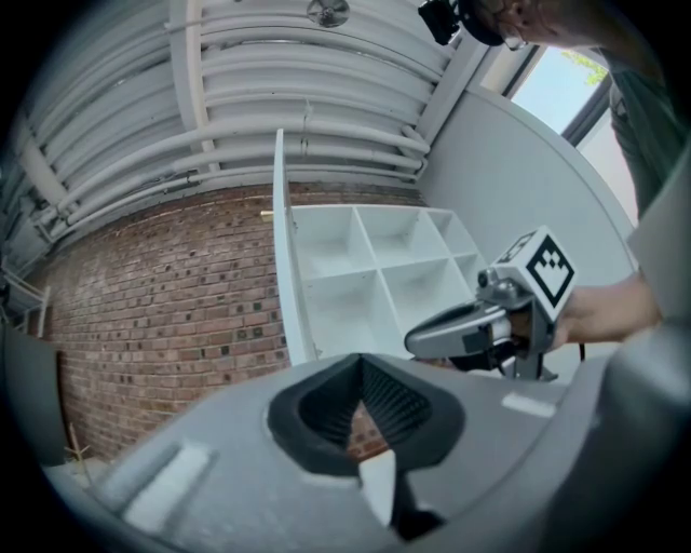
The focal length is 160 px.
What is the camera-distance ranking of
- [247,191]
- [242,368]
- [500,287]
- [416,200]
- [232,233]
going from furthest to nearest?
1. [416,200]
2. [247,191]
3. [232,233]
4. [242,368]
5. [500,287]

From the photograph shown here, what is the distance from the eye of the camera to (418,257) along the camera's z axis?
2.978 ft

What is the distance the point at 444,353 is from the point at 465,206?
4.531 feet

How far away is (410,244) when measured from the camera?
95.3cm

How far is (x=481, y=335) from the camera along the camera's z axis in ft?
0.399

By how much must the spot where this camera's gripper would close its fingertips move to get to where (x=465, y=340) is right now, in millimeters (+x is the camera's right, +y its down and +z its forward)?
(98, 9, 18)

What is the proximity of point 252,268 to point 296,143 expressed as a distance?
847 mm

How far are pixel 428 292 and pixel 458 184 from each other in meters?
0.972

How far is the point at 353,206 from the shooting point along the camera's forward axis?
2.194ft

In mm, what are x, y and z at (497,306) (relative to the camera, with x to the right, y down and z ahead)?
(142, 31, 128)

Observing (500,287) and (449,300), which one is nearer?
(500,287)

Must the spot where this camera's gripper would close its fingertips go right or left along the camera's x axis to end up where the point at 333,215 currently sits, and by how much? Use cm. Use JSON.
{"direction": "left", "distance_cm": 8.8}

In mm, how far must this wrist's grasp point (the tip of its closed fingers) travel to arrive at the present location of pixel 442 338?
86

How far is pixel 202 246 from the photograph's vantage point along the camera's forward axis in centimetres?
73.9

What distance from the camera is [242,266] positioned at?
763mm

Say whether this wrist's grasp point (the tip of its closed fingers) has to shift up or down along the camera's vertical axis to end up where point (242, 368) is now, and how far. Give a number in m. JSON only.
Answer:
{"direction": "down", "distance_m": 0.358}

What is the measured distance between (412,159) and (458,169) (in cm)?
38.3

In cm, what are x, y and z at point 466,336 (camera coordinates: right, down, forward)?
(10.6, 5.7, 12.7)

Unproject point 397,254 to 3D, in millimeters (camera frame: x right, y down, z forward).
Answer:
(270, -120, 942)

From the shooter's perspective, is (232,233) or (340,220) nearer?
(340,220)

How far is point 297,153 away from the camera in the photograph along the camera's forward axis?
34.90 inches

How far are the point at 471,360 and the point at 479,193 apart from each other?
4.340ft

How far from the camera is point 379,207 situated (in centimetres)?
74.0

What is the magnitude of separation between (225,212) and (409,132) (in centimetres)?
162.4

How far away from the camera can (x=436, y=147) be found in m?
1.164

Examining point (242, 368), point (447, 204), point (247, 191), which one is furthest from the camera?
point (447, 204)
